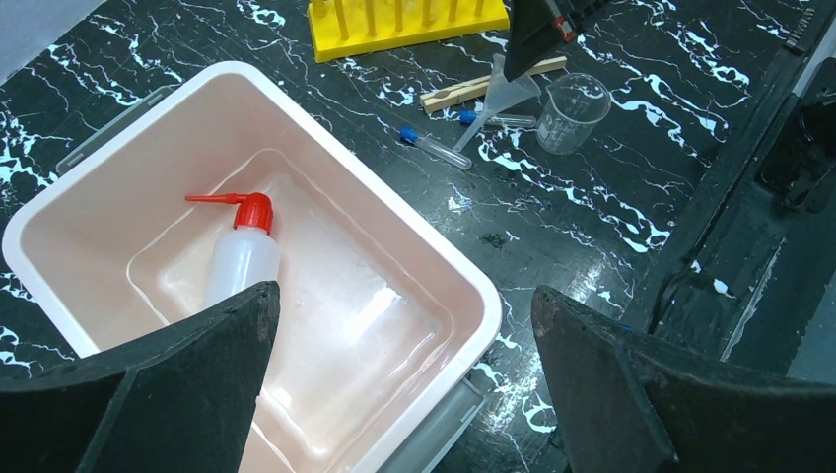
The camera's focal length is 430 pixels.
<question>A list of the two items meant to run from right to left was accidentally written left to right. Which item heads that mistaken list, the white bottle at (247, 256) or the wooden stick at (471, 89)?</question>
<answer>The white bottle.</answer>
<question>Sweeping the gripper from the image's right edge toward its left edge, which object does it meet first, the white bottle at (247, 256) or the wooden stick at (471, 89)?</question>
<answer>The wooden stick.</answer>
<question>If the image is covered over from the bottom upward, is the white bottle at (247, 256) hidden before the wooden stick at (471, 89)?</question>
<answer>Yes.</answer>
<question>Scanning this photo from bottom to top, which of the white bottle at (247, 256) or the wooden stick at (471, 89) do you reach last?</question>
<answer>The wooden stick.</answer>
